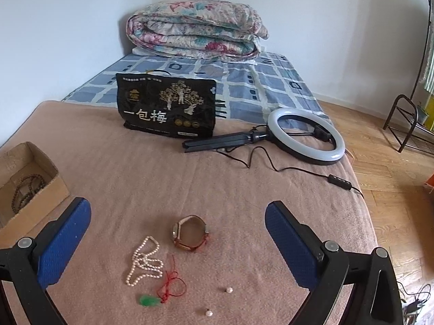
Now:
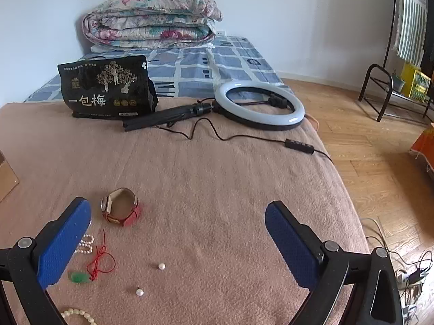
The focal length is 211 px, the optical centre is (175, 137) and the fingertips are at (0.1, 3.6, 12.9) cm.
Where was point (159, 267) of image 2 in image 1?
[227, 290]
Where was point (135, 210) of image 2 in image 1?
[206, 239]
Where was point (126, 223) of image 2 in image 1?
[196, 250]
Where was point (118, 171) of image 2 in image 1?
[182, 195]
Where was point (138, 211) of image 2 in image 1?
[207, 239]
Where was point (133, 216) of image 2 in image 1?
[203, 244]
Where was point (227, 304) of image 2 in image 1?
[278, 321]
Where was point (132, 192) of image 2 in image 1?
[202, 221]
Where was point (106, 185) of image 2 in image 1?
[172, 209]
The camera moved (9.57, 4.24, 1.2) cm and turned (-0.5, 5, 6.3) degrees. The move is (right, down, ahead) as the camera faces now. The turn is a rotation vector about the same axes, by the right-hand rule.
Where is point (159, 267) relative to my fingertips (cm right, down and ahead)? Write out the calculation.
In image 1: (227, 290)
Lens distortion: too large to triangulate
Estimated depth ≈ 22.8 cm
Right of the camera ≈ -2.0 cm
Down from the camera ≈ 16.3 cm
From the fingertips = (right, down, depth) - fingertips = (-2.0, 16.3, 22.8) - (0.1, 3.6, 12.9) = (-2.1, 12.7, 9.9) cm
Would the fingertips close on that exact spot? no
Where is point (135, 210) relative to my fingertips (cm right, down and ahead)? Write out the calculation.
In image 1: (206, 239)
Lens distortion: too large to triangulate
Estimated depth ≈ 28.5 cm
Right of the camera ≈ -5.8 cm
Down from the camera ≈ 10.5 cm
From the fingertips = (right, down, depth) - fingertips = (-5.8, 10.5, 28.5) - (0.1, 3.6, 12.9) = (-5.9, 6.9, 15.6) cm
Would the fingertips close on that exact spot? no
